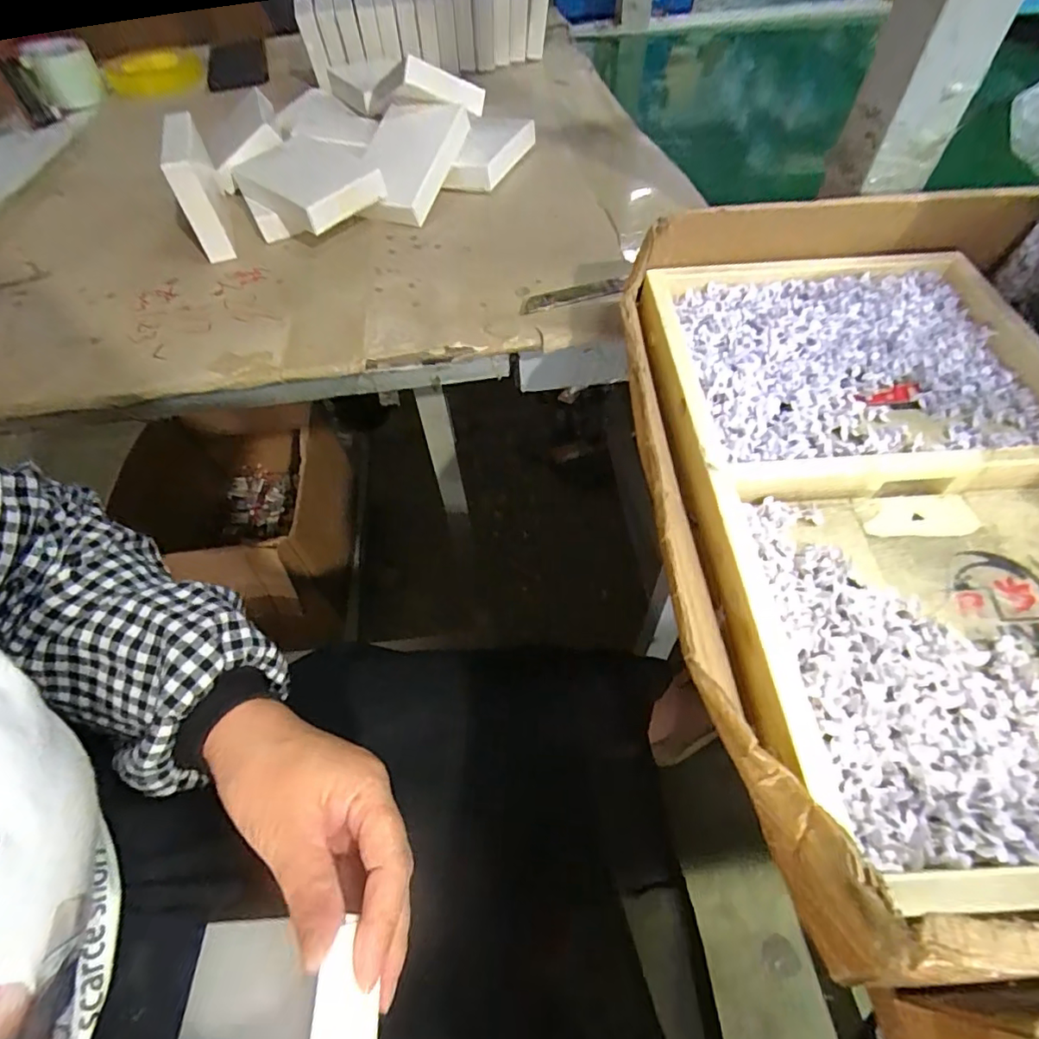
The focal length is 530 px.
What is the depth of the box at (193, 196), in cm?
43.7
